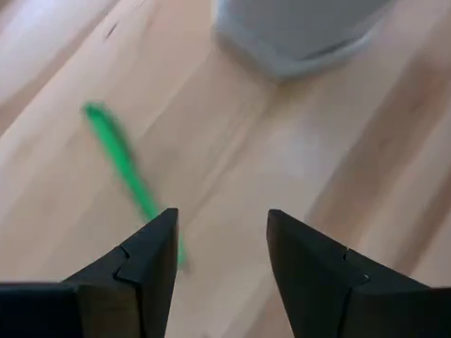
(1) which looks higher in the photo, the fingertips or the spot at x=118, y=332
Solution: The fingertips
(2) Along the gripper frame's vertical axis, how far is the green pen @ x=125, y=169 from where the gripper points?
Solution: Down: 2.1 centimetres
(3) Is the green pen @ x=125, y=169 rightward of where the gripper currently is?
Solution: No
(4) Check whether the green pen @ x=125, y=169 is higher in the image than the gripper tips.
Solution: Yes
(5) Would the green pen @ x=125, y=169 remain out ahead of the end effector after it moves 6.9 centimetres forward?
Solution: Yes
